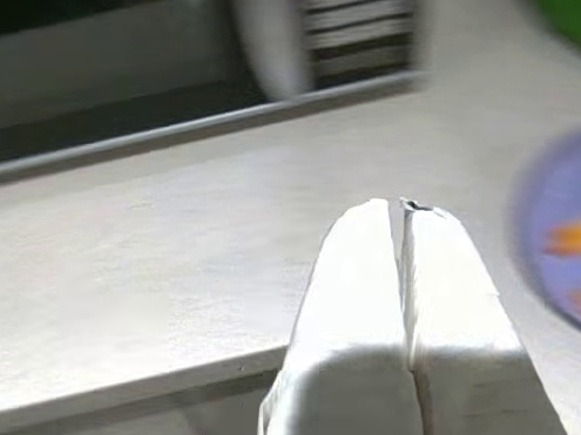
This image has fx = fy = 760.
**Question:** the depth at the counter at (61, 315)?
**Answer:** 60.9 cm

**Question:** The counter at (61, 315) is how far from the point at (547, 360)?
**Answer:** 38.0 cm

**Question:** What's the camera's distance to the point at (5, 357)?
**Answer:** 59.5 cm

